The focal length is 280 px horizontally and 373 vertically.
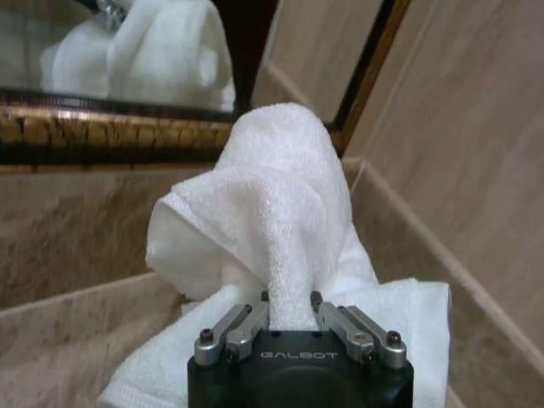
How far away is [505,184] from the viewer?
379 mm

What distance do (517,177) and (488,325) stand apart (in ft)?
0.522

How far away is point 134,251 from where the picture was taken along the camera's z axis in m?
0.325

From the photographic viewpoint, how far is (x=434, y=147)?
17.49 inches

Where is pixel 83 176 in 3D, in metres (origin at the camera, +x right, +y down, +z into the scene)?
(-0.169, -0.019, 0.251)

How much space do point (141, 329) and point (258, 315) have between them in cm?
21.7

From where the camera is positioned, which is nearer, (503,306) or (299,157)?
(299,157)

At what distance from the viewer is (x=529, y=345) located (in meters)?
0.366

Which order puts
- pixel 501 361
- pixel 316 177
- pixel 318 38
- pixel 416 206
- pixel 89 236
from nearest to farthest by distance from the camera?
1. pixel 316 177
2. pixel 89 236
3. pixel 501 361
4. pixel 416 206
5. pixel 318 38

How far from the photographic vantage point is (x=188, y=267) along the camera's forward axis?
21.7 centimetres

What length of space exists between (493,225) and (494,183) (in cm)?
4.4

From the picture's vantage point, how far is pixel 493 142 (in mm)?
388

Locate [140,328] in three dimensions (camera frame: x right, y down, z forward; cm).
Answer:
(-14.9, 10.6, 31.5)

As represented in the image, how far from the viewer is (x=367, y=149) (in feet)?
1.729

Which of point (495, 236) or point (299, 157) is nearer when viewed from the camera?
point (299, 157)

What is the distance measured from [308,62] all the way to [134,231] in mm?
474

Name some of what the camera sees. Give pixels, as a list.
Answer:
- towel (272, 205)

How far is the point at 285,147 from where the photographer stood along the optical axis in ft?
0.731
